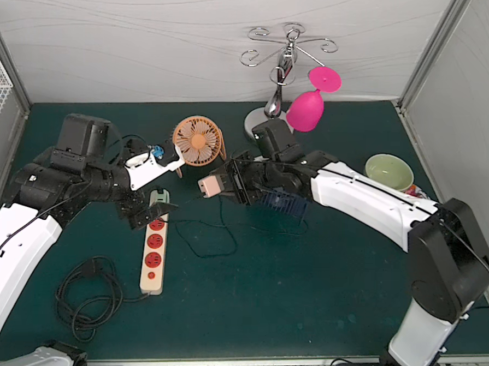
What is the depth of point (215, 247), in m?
0.946
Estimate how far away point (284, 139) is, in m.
0.711
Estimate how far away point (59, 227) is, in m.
0.496
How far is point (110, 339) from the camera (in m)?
0.810
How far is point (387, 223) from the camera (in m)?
0.542
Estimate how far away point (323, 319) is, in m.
0.835
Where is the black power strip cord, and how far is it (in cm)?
(102, 296), 84.0 cm
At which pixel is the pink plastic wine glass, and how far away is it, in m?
(305, 111), 0.999 m
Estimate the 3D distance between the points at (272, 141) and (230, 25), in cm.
46.3
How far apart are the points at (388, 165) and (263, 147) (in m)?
0.489
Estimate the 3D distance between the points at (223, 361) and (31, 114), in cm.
89.5
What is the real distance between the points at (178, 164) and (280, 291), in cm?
44.6
